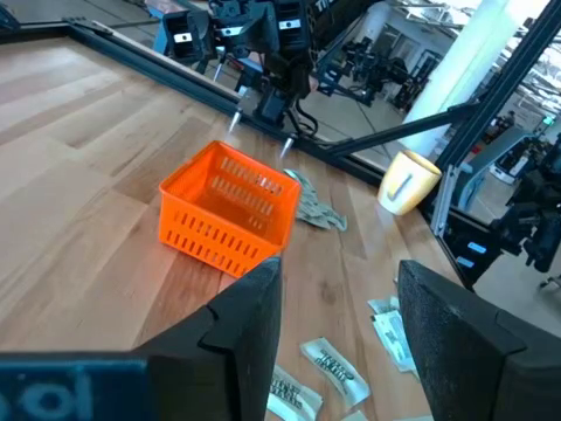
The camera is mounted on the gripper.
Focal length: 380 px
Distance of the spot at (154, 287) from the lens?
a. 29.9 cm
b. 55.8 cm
a

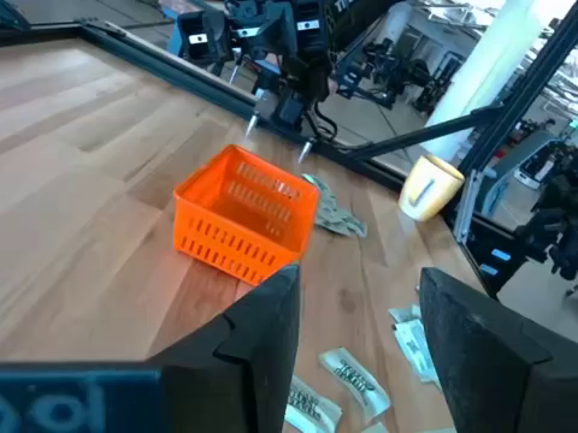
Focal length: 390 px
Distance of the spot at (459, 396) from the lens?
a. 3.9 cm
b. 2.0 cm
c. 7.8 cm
c

